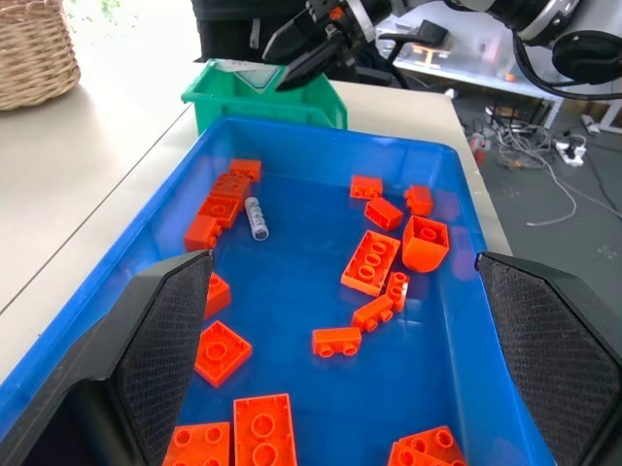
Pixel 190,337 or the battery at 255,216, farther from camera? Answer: battery at 255,216
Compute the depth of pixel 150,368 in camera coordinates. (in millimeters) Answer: 65
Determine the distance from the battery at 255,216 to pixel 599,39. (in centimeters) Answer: 32.6
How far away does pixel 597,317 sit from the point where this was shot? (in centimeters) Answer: 6.5
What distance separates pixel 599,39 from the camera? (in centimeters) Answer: 31.6
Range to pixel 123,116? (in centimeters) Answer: 48.8
